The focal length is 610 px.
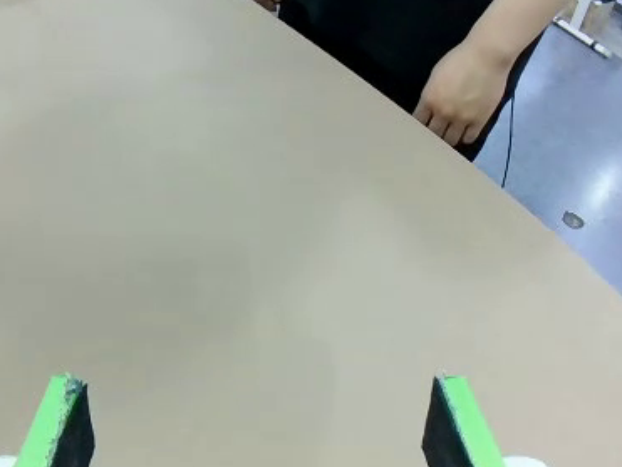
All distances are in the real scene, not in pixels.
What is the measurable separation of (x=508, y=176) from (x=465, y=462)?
2052mm

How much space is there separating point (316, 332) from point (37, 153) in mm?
280

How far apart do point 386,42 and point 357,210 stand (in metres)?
0.350

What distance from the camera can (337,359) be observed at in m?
0.398

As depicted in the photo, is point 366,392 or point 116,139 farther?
point 116,139

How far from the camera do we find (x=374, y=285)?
445mm

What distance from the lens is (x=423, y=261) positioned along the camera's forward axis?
1.543 feet

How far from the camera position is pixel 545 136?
7.425 feet

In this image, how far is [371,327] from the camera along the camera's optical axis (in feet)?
1.380

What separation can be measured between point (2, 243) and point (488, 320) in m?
0.370

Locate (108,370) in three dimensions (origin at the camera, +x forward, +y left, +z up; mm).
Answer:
(360, 127, -87)

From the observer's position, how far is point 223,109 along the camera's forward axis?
550 millimetres

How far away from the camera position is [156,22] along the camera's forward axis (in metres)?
0.640

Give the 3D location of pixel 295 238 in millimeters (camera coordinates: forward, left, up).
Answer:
(461, 11, -4)

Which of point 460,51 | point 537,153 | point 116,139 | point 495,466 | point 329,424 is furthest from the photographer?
point 537,153

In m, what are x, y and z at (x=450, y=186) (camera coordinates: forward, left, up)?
(0.534, -0.126, 0.042)

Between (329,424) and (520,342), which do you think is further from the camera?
(520,342)

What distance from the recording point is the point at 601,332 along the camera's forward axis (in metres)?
0.455

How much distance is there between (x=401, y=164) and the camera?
1.781 feet

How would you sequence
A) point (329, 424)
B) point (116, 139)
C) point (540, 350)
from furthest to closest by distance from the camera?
point (116, 139), point (540, 350), point (329, 424)

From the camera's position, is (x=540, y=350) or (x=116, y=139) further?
(x=116, y=139)

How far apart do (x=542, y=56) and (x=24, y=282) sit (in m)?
2.848

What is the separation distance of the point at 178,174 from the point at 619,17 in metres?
3.827
